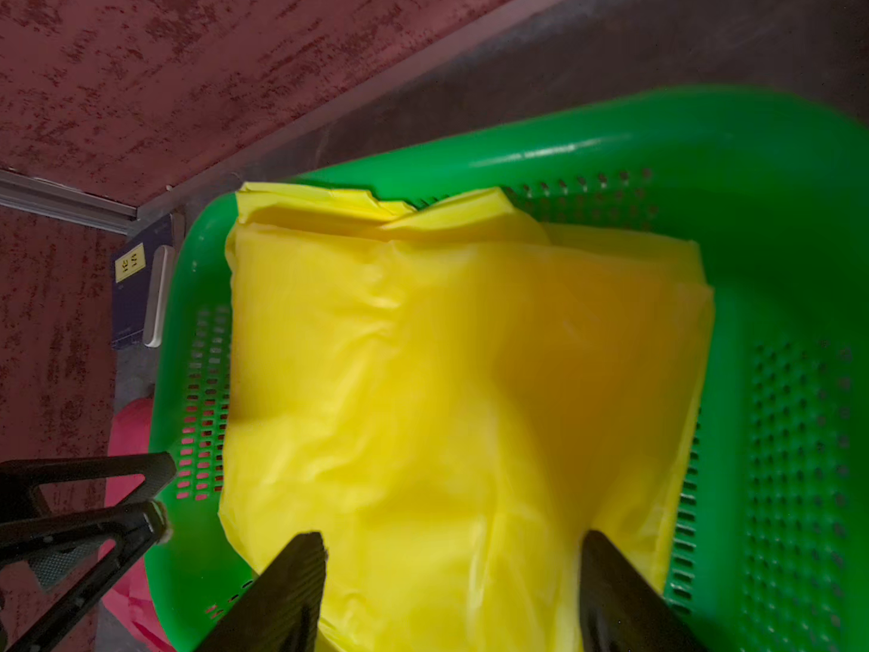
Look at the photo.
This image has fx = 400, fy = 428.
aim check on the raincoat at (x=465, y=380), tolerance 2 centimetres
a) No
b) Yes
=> b
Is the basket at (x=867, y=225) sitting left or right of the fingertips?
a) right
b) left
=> a
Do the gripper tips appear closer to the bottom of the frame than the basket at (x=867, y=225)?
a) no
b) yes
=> b
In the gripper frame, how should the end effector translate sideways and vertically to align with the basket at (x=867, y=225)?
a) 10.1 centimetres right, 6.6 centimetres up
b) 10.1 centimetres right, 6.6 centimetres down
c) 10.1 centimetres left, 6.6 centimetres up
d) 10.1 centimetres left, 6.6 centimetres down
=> a
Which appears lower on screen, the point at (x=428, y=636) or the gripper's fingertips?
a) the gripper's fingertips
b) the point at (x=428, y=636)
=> b
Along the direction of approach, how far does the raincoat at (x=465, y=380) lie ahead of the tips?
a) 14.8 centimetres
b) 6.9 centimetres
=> b
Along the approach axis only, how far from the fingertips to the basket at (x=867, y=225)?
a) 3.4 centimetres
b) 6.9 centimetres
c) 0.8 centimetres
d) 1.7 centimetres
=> a
